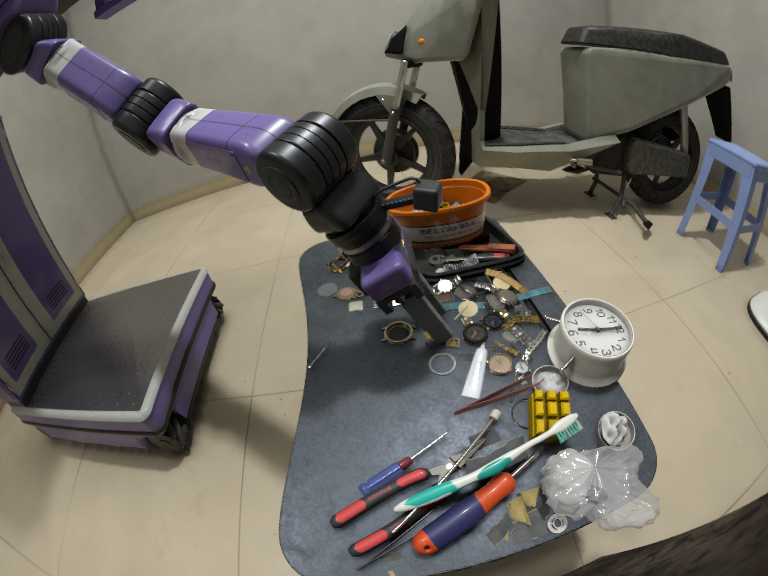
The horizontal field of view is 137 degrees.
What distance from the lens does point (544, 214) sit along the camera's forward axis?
117.2 centimetres

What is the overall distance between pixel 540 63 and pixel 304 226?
2.059 meters

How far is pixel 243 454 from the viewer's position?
1.914 feet

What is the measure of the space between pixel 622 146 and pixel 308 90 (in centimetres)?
180.0

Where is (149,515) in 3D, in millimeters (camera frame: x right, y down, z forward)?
(-525, 509, 451)

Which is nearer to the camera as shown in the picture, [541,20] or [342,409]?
[342,409]

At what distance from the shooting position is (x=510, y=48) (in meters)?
1.675

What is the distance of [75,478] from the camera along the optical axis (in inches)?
19.18

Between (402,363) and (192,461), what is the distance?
0.577 m

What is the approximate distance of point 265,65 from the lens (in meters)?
1.602

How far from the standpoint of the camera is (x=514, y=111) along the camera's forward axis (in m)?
1.981

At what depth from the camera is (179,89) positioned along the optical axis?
1.561 meters

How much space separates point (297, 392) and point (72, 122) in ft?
8.206

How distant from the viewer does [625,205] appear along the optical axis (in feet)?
3.521

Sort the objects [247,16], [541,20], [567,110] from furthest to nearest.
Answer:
[541,20] > [247,16] > [567,110]

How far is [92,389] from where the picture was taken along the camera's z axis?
511mm

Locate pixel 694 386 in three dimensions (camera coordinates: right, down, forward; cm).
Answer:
(76.0, 24.1, 49.5)

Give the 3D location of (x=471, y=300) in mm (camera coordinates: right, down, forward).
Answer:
(131, 19, 468)

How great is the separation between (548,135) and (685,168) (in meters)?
0.686

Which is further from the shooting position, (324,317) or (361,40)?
(361,40)

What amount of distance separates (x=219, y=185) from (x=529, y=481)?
242.9cm

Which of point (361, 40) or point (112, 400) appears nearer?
point (112, 400)

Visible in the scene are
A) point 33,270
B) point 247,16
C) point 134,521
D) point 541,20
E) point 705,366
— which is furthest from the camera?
point 541,20
